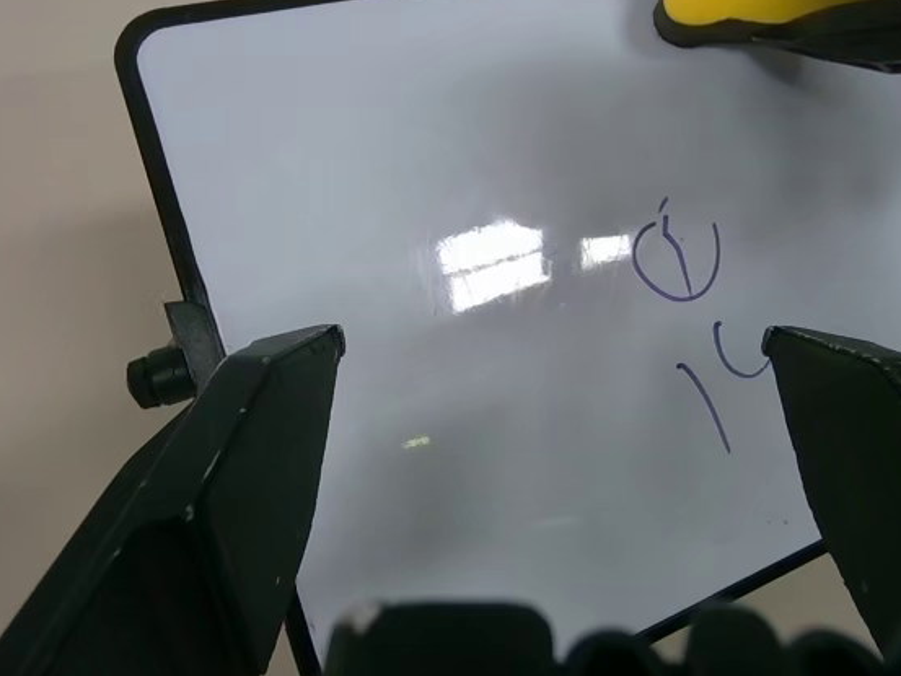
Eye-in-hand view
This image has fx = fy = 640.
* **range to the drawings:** 19.8 centimetres
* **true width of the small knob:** 1.5 centimetres
